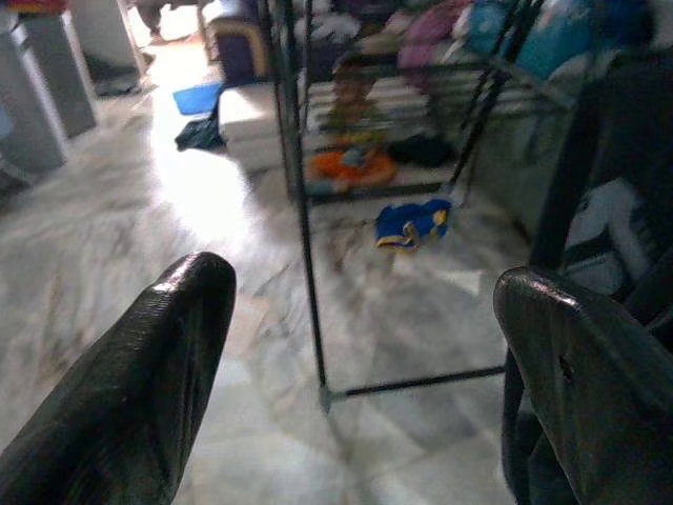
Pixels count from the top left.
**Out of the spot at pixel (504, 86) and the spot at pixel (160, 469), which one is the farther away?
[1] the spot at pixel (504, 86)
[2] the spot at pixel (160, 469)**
[1] the spot at pixel (504, 86)

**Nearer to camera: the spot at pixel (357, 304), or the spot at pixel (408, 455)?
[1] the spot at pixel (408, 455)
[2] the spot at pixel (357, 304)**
[1] the spot at pixel (408, 455)

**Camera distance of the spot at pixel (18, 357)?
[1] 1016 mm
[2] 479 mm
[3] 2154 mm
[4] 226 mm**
[1] 1016 mm

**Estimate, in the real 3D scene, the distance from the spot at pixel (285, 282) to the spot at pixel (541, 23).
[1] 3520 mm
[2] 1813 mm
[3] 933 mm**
[3] 933 mm

